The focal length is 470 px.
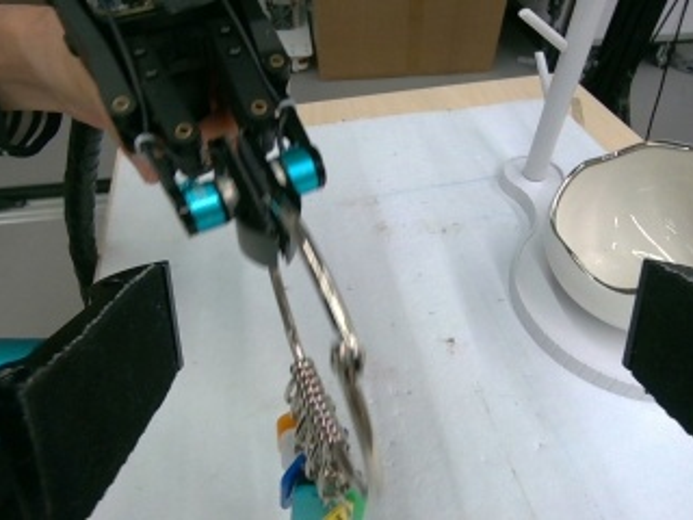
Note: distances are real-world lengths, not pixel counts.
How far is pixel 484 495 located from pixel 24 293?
1.297 m

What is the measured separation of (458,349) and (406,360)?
0.126 feet

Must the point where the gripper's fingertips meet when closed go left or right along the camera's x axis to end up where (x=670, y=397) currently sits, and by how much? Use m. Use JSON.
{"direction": "right", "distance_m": 0.046}

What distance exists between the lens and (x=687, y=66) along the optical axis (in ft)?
6.663

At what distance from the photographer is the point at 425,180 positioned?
467 millimetres

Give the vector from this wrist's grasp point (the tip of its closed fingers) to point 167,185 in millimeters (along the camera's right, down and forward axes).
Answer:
(-68, -31, 41)

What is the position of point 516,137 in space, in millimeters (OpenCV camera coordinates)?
(187, -135, 514)

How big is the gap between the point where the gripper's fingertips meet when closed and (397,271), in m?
0.276

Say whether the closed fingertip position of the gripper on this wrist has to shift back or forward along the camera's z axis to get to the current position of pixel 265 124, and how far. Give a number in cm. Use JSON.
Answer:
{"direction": "forward", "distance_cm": 5.0}

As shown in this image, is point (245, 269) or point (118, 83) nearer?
point (118, 83)

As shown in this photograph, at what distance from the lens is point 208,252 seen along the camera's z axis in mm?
407

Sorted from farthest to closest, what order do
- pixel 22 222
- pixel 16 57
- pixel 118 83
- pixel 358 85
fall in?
1. pixel 358 85
2. pixel 22 222
3. pixel 16 57
4. pixel 118 83

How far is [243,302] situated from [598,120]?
48.3cm

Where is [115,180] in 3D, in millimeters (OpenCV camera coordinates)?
(-235, -81, 479)

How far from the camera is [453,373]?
32.2cm

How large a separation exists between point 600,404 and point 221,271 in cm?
29.5

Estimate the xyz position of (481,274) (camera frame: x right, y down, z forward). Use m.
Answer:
(0.110, 0.011, 0.382)

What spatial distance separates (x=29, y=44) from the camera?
22.5cm

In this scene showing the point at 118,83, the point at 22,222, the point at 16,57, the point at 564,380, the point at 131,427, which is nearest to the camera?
the point at 131,427

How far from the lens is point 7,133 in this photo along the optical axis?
0.265 m

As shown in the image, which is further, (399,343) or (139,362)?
(399,343)

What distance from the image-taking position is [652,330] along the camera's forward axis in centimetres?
8.4

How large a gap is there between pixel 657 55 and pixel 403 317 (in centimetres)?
241.8

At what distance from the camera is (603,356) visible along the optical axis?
1.029ft

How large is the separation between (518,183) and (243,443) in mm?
329

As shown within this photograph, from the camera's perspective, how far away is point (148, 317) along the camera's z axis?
80mm

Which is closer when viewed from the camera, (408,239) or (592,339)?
(592,339)
